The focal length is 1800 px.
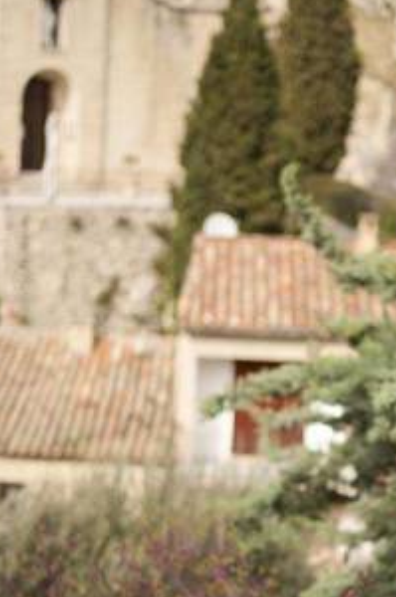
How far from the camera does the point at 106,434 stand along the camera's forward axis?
23.7 m

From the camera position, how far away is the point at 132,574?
16589mm

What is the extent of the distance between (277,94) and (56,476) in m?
19.2

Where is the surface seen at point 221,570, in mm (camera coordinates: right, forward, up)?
(208, 15791, -2397)

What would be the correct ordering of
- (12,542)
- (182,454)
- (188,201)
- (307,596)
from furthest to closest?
(188,201) > (182,454) > (12,542) > (307,596)

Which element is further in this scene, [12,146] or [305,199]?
[12,146]

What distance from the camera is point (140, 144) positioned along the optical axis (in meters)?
45.9

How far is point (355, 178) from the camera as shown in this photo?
4629 cm

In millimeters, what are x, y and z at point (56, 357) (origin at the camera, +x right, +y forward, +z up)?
(-2012, 25785, -840)

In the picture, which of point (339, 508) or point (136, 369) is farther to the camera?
point (136, 369)

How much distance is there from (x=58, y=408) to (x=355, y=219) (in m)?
18.1

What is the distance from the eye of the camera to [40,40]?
44530 millimetres

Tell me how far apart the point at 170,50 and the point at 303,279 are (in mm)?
22910

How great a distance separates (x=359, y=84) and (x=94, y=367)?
77.9ft

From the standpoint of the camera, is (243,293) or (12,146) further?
(12,146)

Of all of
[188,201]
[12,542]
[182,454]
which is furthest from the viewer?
[188,201]

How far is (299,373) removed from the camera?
14633mm

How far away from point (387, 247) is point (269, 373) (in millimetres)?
9875

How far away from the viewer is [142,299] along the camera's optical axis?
40.6m

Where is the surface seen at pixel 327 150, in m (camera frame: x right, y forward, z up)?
(3.07, 42.88, 3.51)

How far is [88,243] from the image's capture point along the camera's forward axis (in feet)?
134

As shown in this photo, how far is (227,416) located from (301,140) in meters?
19.5

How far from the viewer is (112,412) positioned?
24.2 meters
